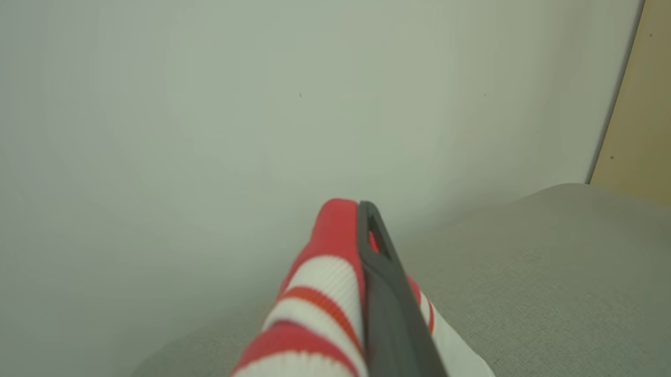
Input: How far away does pixel (216, 269) sit from the point where this was shot? Reply in plain English.
Output: Its depth is about 63.7 centimetres.
Input: camera to pixel (7, 74) distance pls
Reply in plain English.
Output: Around 39.3 centimetres.
Input: Which one is less deep in the scene, pixel (340, 8) or pixel (563, 126)? Reply in plain English.
Output: Pixel (340, 8), it seems.
Input: Distance between pixel (563, 126) and pixel (340, 8) please
Reply in plain English.
Output: Close to 82.1 centimetres.
Input: Is pixel (528, 31) nearer to the camera than pixel (140, 173), or the other way round? Reply in plain English.
Output: Pixel (140, 173) is closer.
Input: Find the distance between pixel (7, 74) and pixel (528, 31). Reply in plain English.
Output: I get 97.9 centimetres.
Input: How far apart are pixel (330, 65) and pixel (140, 173) in real space, point to point? Reply in plain English.
Output: I'd say 36.9 centimetres.
